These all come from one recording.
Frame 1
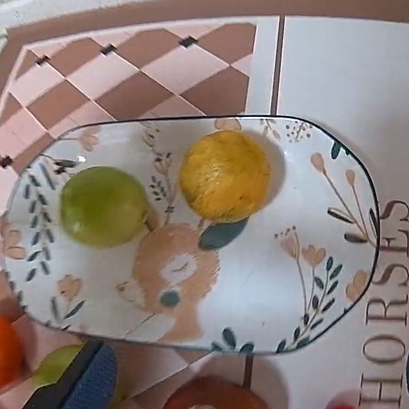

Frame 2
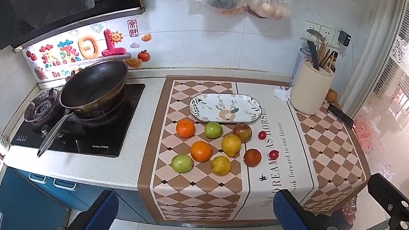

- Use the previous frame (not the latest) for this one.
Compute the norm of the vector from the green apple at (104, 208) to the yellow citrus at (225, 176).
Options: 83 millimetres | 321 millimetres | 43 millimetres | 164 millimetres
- 83 millimetres
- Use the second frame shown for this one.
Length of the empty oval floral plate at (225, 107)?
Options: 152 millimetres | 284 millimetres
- 284 millimetres
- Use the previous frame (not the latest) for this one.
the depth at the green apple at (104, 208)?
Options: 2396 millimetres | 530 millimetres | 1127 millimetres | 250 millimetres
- 250 millimetres
